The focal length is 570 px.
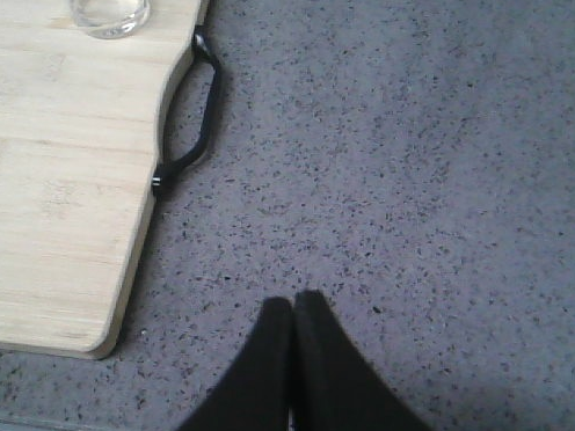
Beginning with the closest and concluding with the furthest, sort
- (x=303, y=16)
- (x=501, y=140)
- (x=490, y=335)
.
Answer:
(x=490, y=335), (x=501, y=140), (x=303, y=16)

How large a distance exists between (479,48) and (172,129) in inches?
7.63

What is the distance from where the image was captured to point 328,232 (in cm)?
28.8

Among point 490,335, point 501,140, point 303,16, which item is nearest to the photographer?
point 490,335

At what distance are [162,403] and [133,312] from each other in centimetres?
4.4

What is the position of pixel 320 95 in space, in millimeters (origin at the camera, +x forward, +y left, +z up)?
(328, -19, 70)

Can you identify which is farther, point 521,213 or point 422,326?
point 521,213

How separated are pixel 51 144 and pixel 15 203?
3.6cm

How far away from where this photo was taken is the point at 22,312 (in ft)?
0.82

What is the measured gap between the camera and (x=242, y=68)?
1.107 ft

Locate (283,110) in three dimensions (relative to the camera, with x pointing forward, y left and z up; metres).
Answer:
(0.323, 0.002, 0.060)

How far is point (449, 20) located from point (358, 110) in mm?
95

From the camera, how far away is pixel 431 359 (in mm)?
259

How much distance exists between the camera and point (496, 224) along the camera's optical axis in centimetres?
29.0

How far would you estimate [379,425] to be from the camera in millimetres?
72

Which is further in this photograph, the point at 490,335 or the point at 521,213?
the point at 521,213

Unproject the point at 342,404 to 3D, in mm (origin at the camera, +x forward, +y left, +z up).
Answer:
(77, -7, -25)

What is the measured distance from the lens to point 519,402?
0.25m

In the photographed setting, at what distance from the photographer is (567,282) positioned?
276mm

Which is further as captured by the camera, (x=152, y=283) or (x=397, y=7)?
(x=397, y=7)

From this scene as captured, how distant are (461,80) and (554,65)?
0.06 meters

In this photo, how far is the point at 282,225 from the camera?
0.29m

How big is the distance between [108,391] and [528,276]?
0.657ft
